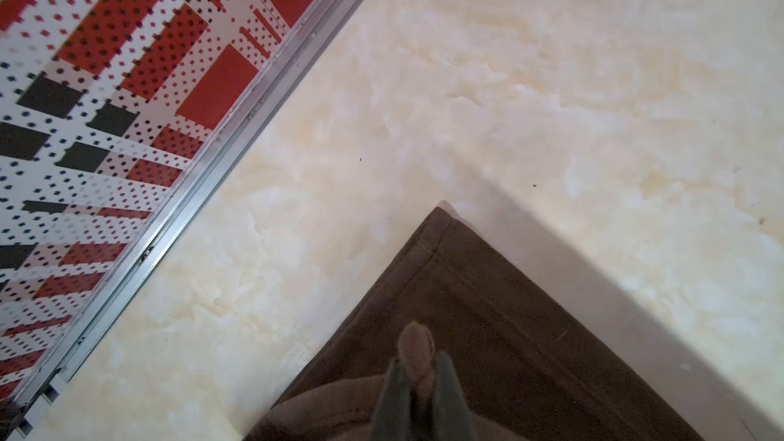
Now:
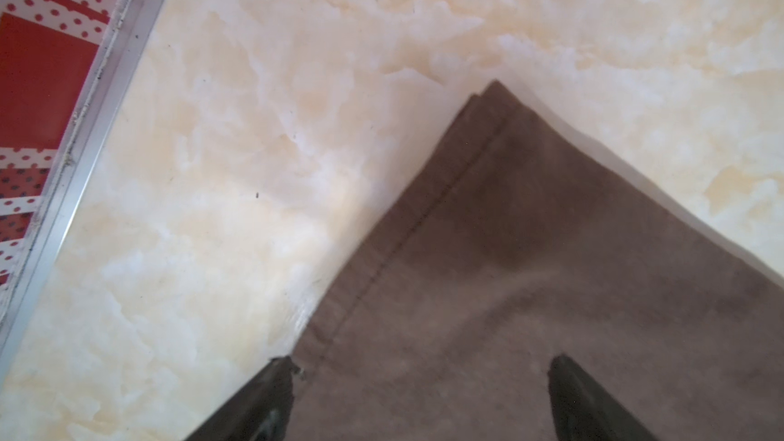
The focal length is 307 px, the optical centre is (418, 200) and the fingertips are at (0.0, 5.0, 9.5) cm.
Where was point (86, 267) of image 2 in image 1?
[239, 194]
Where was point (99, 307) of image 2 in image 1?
[240, 222]
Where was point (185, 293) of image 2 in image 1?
[301, 217]
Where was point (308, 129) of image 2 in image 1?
[399, 124]
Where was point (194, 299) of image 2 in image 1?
[305, 222]
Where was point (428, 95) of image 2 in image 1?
[473, 112]
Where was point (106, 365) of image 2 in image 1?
[233, 263]
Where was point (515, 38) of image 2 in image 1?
[525, 87]
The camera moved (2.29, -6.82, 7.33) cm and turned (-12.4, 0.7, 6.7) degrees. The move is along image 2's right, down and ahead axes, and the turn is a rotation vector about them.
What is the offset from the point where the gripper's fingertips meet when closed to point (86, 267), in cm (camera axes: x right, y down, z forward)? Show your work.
Same point in image 1: (239, 194)
Lens distortion: small
Corrected for the turn = (239, 194) rotated by (12.4, -0.7, -6.7) degrees = (227, 148)
Disparity in x = 227 - 86 = 141 px
Pixels from centre = 227 - 418 = -191 px
Depth = (focal length * move right - pixels from centre * move ahead) / disparity = (307 * 2.29 - (-191) * 7.33) / 141 = (703.03 - (-1400.03)) / 141 = 2103.06 / 141 = 14.9 cm
Right of the camera: about -16.2 cm
Down from the camera: about 3.1 cm
Offset = (right, down, depth) - fingertips = (-16.2, 3.1, 14.9) - (0.0, 5.0, 9.5) = (-16.2, -1.9, 5.4) cm
Is that point where the fingertips would close? no
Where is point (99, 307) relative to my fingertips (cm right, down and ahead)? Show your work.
Same point in image 1: (240, 222)
Lens distortion: small
Corrected for the turn = (240, 222) rotated by (12.4, -0.7, -6.7) degrees = (235, 176)
Disparity in x = 235 - 99 = 136 px
Pixels from centre = 235 - 418 = -183 px
Depth = (focal length * move right - pixels from centre * move ahead) / disparity = (307 * 2.29 - (-183) * 7.33) / 136 = (703.03 - (-1341.39)) / 136 = 2044.42 / 136 = 15.0 cm
Right of the camera: about -15.6 cm
Down from the camera: about 4.9 cm
Offset = (right, down, depth) - fingertips = (-15.6, 4.9, 15.0) - (0.0, 5.0, 9.5) = (-15.6, -0.1, 5.5) cm
Is that point where the fingertips would close? no
